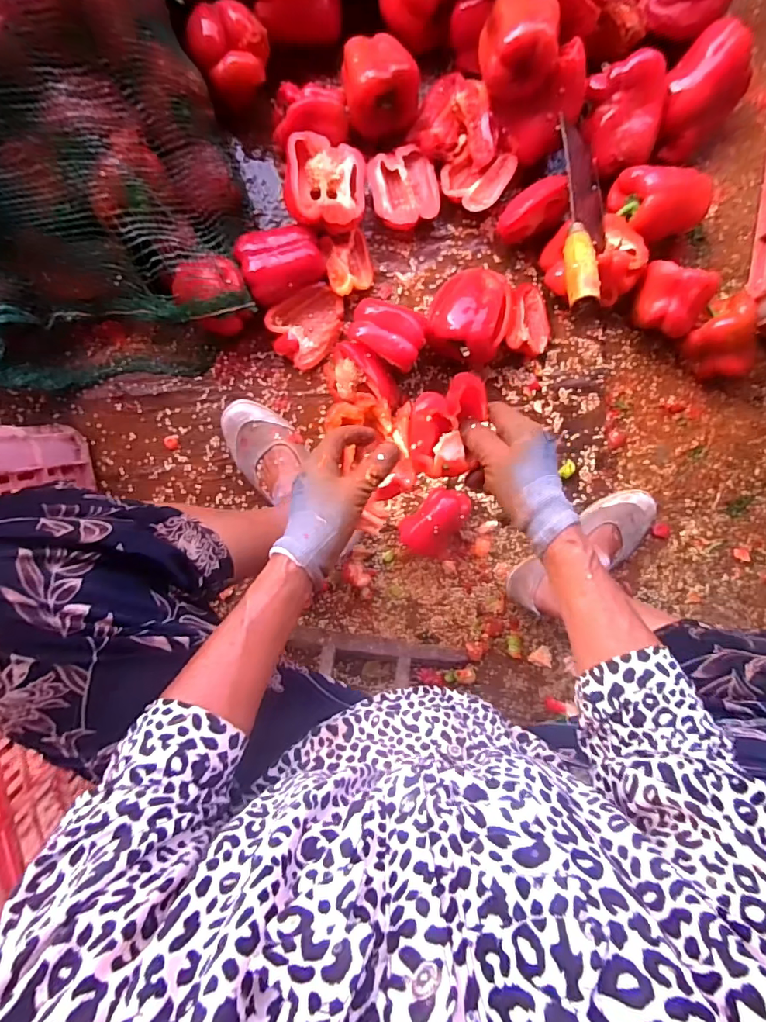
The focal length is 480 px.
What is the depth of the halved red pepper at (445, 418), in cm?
43.5
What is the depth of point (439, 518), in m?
0.63
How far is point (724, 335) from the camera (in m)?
0.61
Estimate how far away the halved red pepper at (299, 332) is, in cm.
63.0
